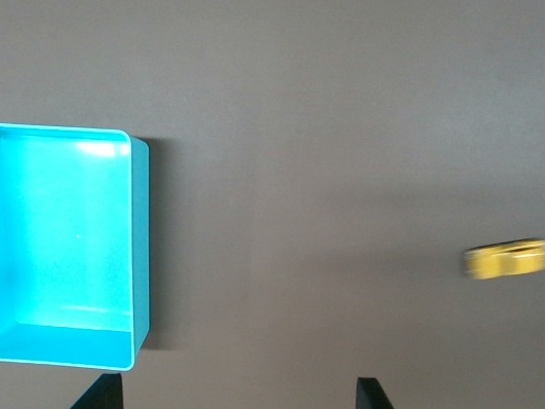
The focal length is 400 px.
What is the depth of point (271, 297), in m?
0.628
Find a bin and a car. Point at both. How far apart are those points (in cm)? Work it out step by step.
Bin: at (142, 246), depth ≈ 57.9 cm
Car: at (510, 258), depth ≈ 58.7 cm
Offset across the image ≈ 54.5 cm
Depth offset = 58.7 - 57.9 = 0.8 cm
Distance = √(offset across the image² + depth offset²) = √(54.5² + 0.8²) = 54.5 cm
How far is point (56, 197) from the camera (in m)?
0.602
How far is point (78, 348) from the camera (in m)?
0.582
